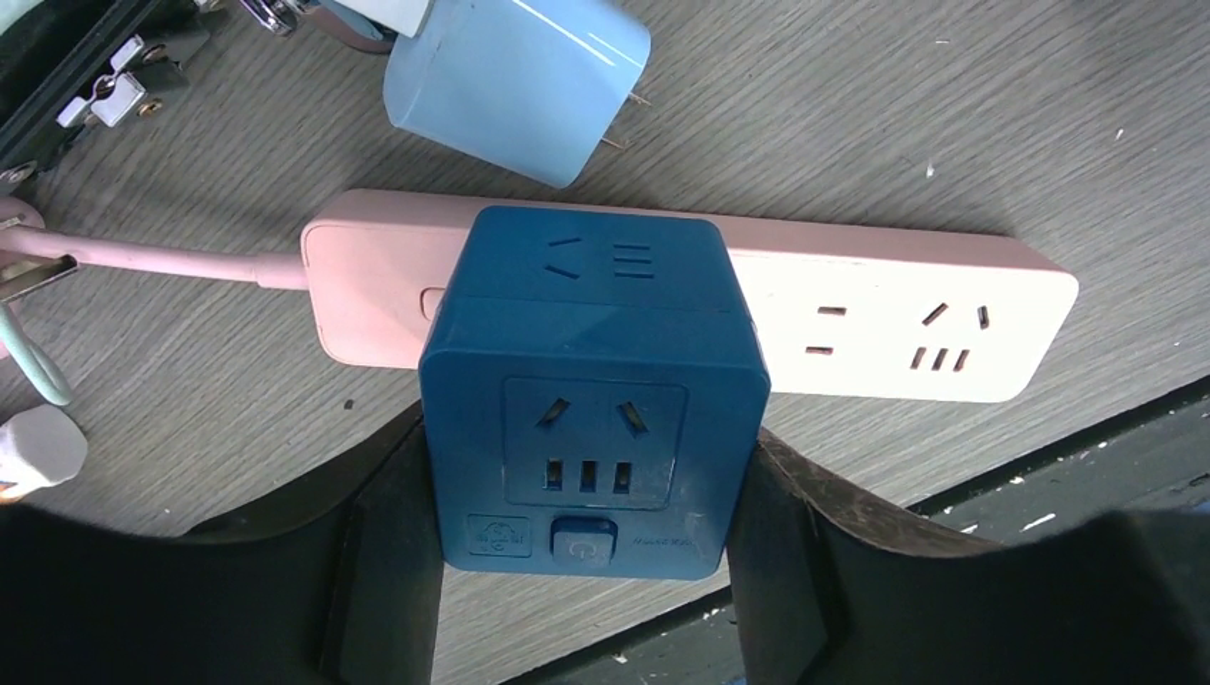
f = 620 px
Tearing strips off a print of this image starting at its top, which of the pink power strip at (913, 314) or the light blue charger plug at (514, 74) is torn away first?
Answer: the light blue charger plug
Is a leftward sweep from the image centre the one that risks meeting the pink power strip?
Answer: no
Zoomed in at the top of this image and scrolling down, which of the light blue charger plug or the pink power strip comes into view first?
Answer: the light blue charger plug
Taking x as the pixel column, increasing rightward, which object would argmax over x return: the pink power strip or the light blue charger plug?
Answer: the pink power strip
